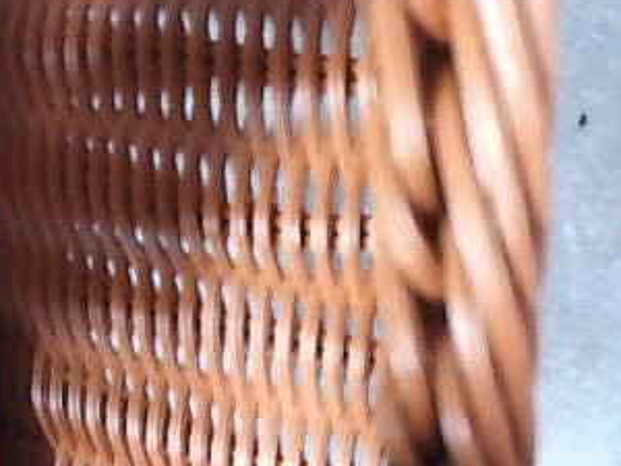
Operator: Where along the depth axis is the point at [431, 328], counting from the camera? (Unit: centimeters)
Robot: The point at [431, 328] sits about 8.3 cm away.
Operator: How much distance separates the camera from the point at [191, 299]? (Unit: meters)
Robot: Estimated at 0.183 m.
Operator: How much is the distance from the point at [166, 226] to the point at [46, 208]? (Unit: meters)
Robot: ~0.032 m
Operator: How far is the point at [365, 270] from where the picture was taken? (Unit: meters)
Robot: Approximately 0.160 m.
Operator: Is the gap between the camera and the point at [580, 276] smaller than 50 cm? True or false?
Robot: true
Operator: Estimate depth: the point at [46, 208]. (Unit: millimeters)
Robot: 205 mm.
